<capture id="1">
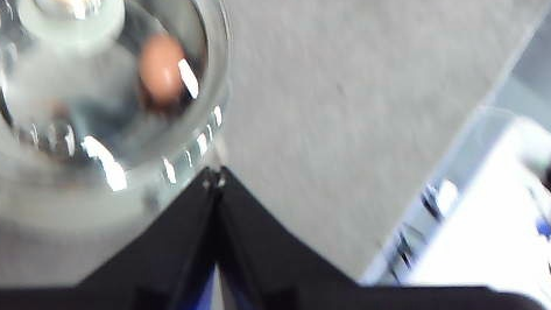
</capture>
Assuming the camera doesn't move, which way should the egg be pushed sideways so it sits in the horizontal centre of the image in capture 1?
right
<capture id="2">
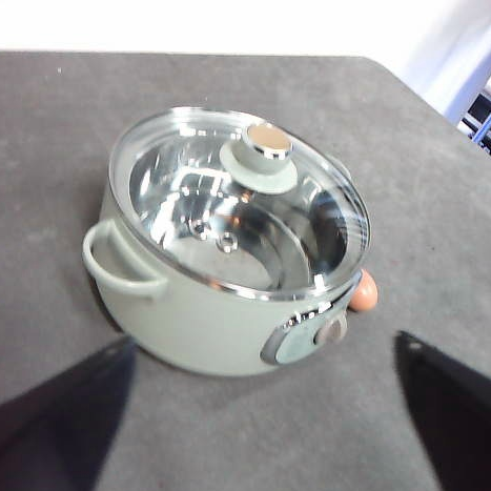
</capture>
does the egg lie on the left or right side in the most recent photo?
right
